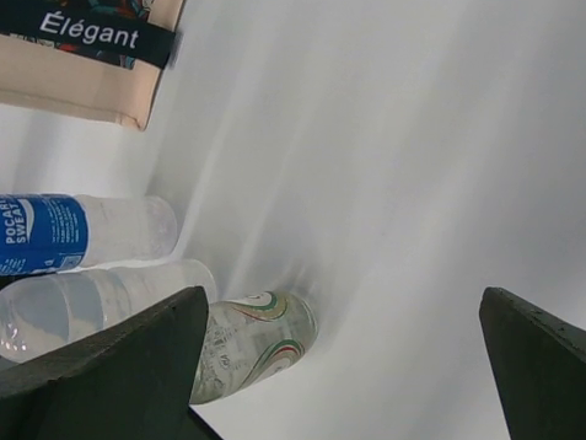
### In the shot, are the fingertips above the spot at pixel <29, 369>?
Yes.

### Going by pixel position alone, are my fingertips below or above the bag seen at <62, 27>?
The fingertips appear below the bag seen at <62, 27> in the camera image.

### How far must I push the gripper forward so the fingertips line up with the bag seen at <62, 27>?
30.0 centimeters in the pointing direction.

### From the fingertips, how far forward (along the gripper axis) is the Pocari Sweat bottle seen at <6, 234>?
13.9 centimeters from the fingertips.

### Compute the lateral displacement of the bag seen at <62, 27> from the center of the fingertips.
23.3 centimeters left to line up with the bag seen at <62, 27>.

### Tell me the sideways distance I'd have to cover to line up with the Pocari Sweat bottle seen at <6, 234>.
Maybe 24.5 centimeters left.

